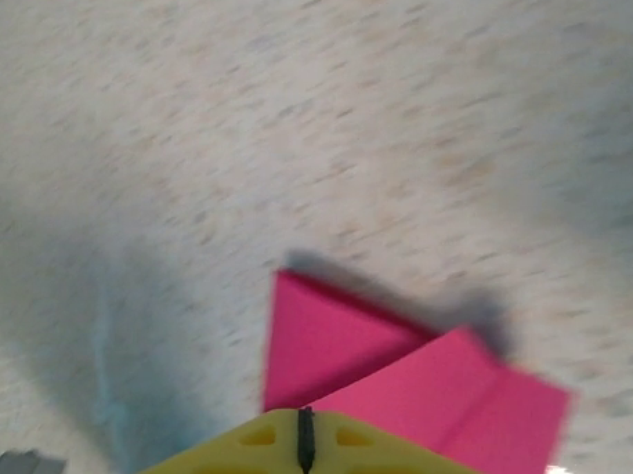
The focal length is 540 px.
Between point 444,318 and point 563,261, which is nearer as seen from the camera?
point 563,261

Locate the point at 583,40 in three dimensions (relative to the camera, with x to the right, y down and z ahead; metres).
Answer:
(0.056, -0.041, 0.114)

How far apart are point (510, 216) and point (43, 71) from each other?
0.291m

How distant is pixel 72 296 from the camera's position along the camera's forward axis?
312 millimetres

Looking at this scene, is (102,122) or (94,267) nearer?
(102,122)

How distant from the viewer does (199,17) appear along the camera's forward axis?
0.204 metres

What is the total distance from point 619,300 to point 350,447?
0.072 m

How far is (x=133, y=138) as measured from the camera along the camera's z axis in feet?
0.809

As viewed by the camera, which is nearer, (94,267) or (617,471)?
(617,471)

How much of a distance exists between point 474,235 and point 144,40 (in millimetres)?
171

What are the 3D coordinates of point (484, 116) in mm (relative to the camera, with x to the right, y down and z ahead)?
(40, -29, 131)

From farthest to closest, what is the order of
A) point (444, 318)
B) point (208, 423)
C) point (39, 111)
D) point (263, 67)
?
point (39, 111) > point (208, 423) > point (263, 67) > point (444, 318)

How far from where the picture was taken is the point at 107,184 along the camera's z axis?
268mm

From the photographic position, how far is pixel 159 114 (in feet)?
0.753

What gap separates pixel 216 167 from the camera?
205 mm

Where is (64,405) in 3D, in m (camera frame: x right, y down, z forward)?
(-0.162, 0.108, 0.339)

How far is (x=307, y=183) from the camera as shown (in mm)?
173

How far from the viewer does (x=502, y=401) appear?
13.0 centimetres

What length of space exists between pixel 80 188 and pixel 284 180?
161mm

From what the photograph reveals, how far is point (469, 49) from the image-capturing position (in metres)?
0.132

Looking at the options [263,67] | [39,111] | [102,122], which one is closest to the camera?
[263,67]

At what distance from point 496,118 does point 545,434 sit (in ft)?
0.246

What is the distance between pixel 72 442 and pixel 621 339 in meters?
0.330
